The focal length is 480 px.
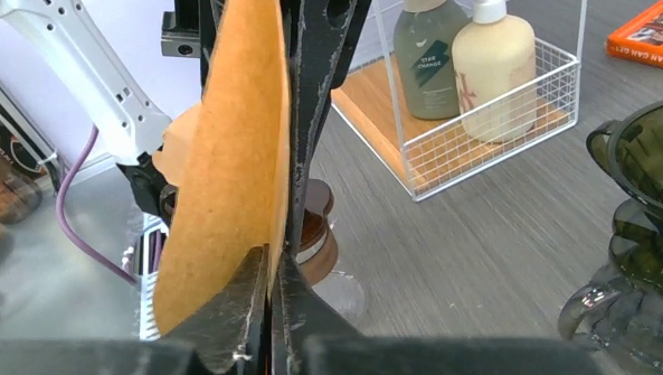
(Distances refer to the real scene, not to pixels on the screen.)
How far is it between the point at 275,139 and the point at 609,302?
300 mm

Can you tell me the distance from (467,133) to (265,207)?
1.571 feet

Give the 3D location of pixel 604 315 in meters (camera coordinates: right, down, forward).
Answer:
(0.178, 0.084, 0.335)

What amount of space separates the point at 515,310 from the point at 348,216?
0.676ft

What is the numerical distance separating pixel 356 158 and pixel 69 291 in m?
0.42

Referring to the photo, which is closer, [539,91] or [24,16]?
[24,16]

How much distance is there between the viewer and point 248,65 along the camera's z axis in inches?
4.09

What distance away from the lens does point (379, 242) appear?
1.702 feet

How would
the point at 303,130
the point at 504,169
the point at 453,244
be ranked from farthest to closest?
1. the point at 504,169
2. the point at 453,244
3. the point at 303,130

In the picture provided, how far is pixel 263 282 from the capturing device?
109 millimetres

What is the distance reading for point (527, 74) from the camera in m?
0.51

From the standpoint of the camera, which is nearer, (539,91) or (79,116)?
(539,91)

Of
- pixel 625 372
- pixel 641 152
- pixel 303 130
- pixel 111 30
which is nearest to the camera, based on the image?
pixel 303 130

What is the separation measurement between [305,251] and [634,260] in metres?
0.21

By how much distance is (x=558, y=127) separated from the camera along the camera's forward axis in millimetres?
562

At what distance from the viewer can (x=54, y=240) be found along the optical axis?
2.306 feet

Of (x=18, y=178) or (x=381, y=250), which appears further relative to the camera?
(x=18, y=178)

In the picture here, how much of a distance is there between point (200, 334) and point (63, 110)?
0.85 meters

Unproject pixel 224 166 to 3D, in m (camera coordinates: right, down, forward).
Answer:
(-0.025, -0.005, 0.111)

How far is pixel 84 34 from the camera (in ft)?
1.38

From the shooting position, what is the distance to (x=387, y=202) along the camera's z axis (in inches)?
22.02

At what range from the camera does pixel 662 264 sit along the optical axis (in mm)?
303

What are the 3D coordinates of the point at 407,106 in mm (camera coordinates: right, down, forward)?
(98, -106, 659)
